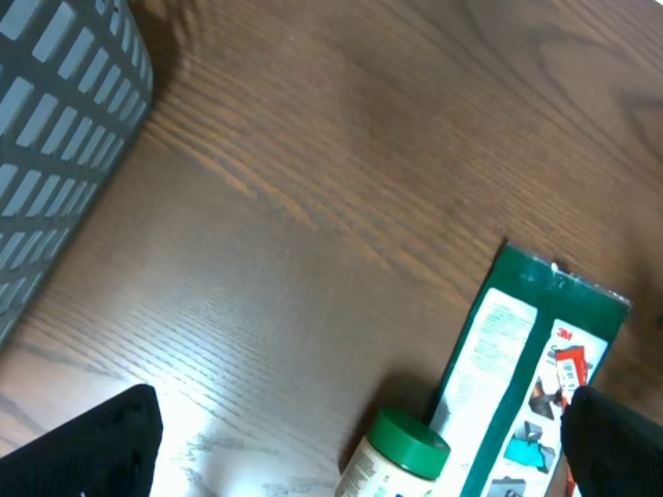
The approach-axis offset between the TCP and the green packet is 0.27 meters.
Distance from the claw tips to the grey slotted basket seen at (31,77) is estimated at 0.20 meters.
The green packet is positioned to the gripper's right.
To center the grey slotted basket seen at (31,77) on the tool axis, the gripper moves 0.14 meters left and 0.06 meters up.
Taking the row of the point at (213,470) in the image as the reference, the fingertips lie above it.
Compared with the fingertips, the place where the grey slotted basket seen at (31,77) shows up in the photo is higher.
